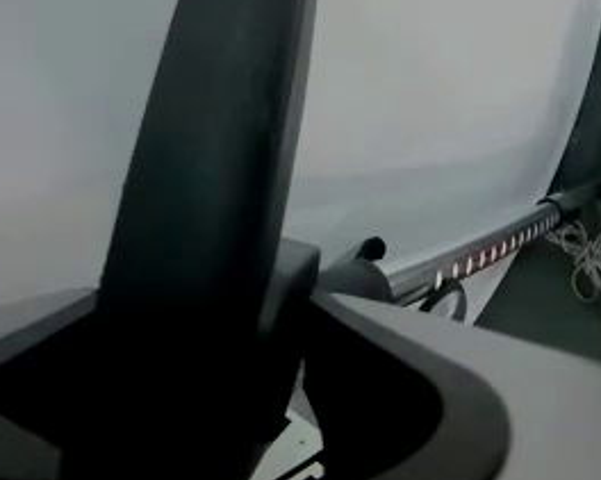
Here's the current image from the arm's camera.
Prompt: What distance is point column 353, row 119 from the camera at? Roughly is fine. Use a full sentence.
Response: The z-distance from the camera to point column 353, row 119 is 27 centimeters.

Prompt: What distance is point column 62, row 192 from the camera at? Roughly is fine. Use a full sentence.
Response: The z-distance from the camera to point column 62, row 192 is 17 centimeters.

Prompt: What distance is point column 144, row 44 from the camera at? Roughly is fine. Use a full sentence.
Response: The z-distance from the camera to point column 144, row 44 is 15 centimeters.

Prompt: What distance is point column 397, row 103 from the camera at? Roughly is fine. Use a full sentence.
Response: The z-distance from the camera to point column 397, row 103 is 29 centimeters.

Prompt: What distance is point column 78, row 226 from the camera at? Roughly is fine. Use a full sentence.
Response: The z-distance from the camera to point column 78, row 226 is 19 centimeters.

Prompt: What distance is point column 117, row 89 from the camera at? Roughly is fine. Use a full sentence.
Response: The z-distance from the camera to point column 117, row 89 is 15 centimeters.

